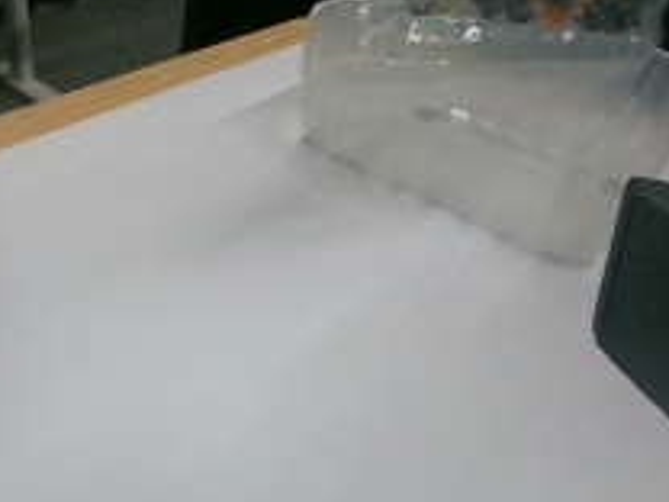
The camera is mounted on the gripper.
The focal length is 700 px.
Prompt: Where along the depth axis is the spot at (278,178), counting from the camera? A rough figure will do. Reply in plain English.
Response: It's roughly 46 cm from the lens.

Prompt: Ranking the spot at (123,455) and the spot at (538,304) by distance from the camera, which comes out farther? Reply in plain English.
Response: Farther: the spot at (538,304)

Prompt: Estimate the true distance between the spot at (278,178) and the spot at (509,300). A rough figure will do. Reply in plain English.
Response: Roughly 16 cm in a straight line.

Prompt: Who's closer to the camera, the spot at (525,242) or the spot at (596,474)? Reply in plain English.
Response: I'd say the spot at (596,474).

